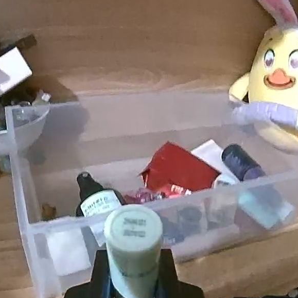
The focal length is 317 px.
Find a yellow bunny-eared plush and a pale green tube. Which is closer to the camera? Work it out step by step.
Yellow bunny-eared plush: pixel (295, 95), depth ≈ 34.5 cm
Pale green tube: pixel (133, 255), depth ≈ 8.9 cm
Depths: 8.9 < 34.5
Closer to the camera: pale green tube
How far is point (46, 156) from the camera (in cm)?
31.3
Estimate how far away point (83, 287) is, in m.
0.098
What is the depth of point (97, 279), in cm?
9.9
